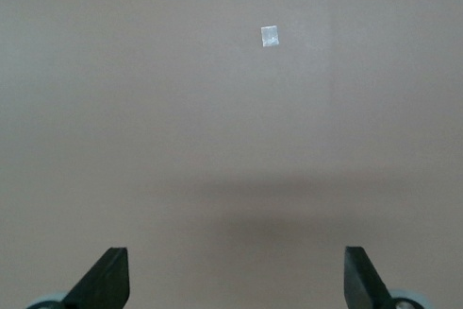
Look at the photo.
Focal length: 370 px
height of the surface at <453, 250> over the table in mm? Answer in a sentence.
It's 0 mm up.
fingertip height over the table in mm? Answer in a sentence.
I'd estimate 402 mm.
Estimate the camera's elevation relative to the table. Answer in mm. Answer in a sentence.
The camera is at 561 mm.
